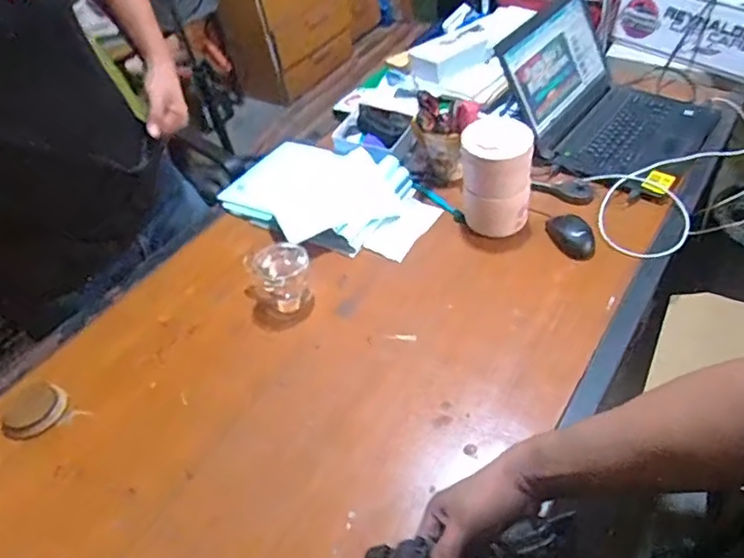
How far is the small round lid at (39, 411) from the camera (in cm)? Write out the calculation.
Endpoints: (59, 386), (8, 438)
Actual span ≈ 10.0 cm
Span in the image = √((59 - 8)² + (438 - 386)²) = 73 px
Focal length ≈ 600 px
Distance from the camera = focal length × actual span / span in the image = 600 × 10.0 / 73 = 82.2 cm
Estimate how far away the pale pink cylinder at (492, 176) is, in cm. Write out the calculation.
Endpoints: (498, 115), (492, 238)
Actual span ≈ 20.5 cm
Span in the image = √((498 - 492)² + (238 - 115)²) = 123 px
Distance from the camera = focal length × actual span / span in the image = 600 × 20.5 / 123 = 100.0 cm
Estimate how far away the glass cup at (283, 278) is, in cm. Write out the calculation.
Endpoints: (282, 242), (282, 314)
Actual span ≈ 11.3 cm
Span in the image = 314 - 242 = 72 px
Distance from the camera = focal length × actual span / span in the image = 600 × 11.3 / 72 = 94.2 cm
